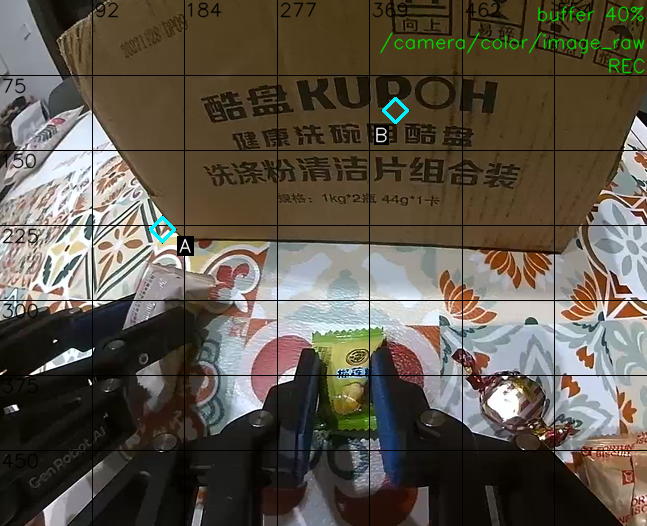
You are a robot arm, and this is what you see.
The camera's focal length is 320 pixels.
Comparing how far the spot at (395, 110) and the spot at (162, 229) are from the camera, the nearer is the spot at (395, 110).
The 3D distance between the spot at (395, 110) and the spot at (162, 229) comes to 18.4 centimeters.
